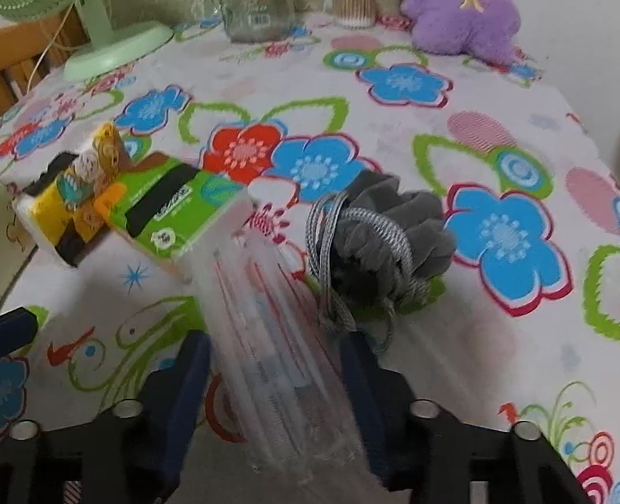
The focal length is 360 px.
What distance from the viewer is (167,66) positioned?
1.107ft

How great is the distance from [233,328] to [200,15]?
53.5 centimetres

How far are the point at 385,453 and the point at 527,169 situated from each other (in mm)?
209

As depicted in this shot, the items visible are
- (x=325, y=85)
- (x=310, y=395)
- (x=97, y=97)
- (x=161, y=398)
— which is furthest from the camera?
(x=97, y=97)

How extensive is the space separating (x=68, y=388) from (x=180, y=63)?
0.345 metres

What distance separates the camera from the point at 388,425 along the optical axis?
0.074 meters

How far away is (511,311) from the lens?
0.469ft

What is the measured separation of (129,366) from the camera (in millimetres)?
135

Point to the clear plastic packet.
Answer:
(272, 329)

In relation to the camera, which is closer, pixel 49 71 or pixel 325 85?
pixel 325 85

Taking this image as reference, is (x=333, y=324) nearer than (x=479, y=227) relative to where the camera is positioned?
Yes

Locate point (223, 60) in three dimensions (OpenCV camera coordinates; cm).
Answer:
(-8.7, -20.0, 32.8)

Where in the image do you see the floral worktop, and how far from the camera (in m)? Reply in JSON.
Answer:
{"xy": [481, 335], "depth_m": 0.137}

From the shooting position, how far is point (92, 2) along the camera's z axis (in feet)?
1.070

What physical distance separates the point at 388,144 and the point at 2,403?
26.8cm

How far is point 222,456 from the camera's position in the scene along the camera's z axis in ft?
0.371

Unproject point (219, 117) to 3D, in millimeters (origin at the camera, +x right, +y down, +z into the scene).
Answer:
(-67, -102, 250)

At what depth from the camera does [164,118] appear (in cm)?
26.0

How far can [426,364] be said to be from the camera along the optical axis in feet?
0.431
